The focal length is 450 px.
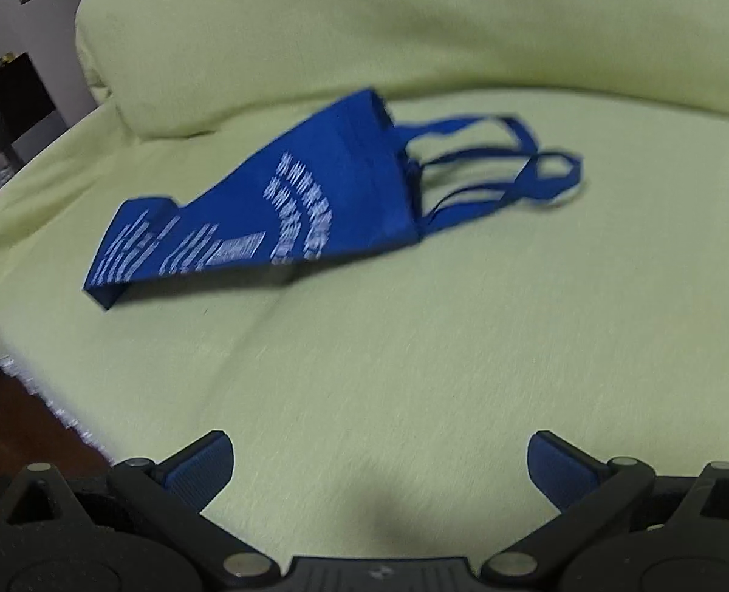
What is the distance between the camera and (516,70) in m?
0.490

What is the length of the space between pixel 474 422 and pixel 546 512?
0.077 m

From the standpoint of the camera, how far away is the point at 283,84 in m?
0.681

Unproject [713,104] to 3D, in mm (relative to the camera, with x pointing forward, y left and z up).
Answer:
(363, -387, 226)

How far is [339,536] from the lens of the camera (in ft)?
0.777

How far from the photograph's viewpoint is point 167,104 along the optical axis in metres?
0.841

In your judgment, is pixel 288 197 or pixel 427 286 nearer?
pixel 427 286

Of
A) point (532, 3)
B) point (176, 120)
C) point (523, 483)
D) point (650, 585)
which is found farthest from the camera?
point (176, 120)

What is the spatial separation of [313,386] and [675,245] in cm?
34.2

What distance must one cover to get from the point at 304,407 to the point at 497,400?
13.7cm

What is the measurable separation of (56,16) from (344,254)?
243.3cm

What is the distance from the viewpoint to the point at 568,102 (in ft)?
1.667

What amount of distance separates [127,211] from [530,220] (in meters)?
0.492

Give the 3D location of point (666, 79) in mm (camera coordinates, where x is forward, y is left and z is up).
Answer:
(382, -333, 252)

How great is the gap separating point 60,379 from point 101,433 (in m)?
0.150

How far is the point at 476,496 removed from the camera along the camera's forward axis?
0.234 meters

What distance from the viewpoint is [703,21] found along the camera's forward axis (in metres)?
0.310

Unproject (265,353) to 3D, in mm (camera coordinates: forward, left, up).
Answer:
(375, 84, -47)

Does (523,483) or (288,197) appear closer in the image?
(523,483)

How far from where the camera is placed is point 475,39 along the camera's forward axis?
483 mm

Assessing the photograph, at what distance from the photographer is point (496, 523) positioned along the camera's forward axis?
0.218 metres

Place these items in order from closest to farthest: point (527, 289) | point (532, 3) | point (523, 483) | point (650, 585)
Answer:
point (650, 585), point (523, 483), point (527, 289), point (532, 3)

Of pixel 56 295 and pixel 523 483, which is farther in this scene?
pixel 56 295
